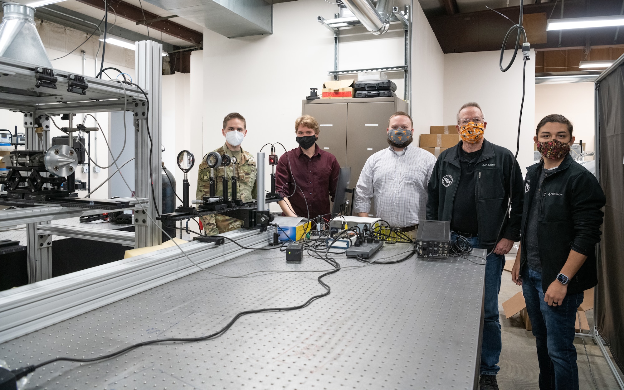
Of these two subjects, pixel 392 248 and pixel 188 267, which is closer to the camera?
pixel 188 267

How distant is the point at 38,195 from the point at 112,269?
529 millimetres

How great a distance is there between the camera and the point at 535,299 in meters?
1.91

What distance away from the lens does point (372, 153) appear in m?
3.81

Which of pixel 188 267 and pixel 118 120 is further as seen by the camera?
pixel 118 120

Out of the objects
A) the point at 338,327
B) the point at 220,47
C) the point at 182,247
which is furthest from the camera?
the point at 220,47

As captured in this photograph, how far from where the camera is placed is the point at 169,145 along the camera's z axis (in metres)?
8.11

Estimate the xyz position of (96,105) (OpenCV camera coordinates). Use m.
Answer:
(-0.91, -0.38, 1.67)

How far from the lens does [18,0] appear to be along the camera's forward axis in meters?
3.10

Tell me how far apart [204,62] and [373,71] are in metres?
2.40

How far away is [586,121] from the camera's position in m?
7.88

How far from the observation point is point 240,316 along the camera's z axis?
107 centimetres

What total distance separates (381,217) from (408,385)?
6.17ft

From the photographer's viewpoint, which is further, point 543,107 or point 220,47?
point 543,107

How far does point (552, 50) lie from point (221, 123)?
624 cm

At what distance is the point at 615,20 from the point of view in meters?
4.38

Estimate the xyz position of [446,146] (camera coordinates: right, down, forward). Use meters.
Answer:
(1.48, -0.53, 4.33)

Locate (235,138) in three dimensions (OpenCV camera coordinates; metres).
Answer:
(-0.52, -0.38, 2.69)

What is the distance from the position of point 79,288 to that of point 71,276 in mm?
76

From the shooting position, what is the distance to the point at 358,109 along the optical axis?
3803 millimetres

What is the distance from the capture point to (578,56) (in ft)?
23.7

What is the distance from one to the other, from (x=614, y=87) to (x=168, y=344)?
8.53 ft

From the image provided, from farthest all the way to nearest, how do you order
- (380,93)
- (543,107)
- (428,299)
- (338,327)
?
1. (543,107)
2. (380,93)
3. (428,299)
4. (338,327)
